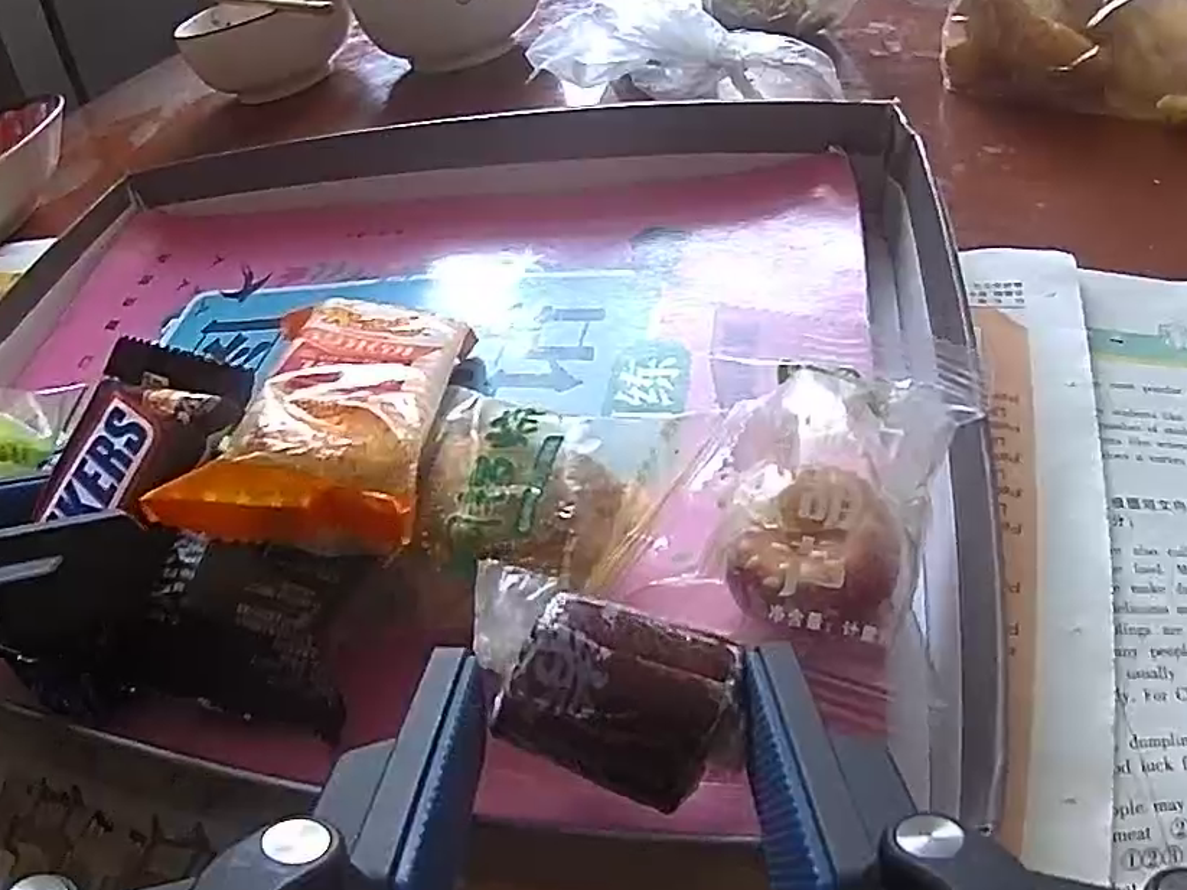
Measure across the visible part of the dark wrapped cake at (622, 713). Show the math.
Real size ≈ 2.3 cm
Endpoints: (594, 783), (661, 620)
Size in the image = √((661 − 594)² + (783 − 620)²) = 176 px
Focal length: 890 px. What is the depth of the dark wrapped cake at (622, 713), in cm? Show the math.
Distance from the camera = focal length × real size / size in the image = 890 × 2.3 / 176 = 11.6 cm
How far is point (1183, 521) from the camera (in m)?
0.177
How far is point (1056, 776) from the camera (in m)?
0.141
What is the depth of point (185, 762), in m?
0.128
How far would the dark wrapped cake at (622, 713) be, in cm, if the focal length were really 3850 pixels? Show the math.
Distance from the camera = focal length × real size / size in the image = 3850 × 2.3 / 176 = 50.3 cm
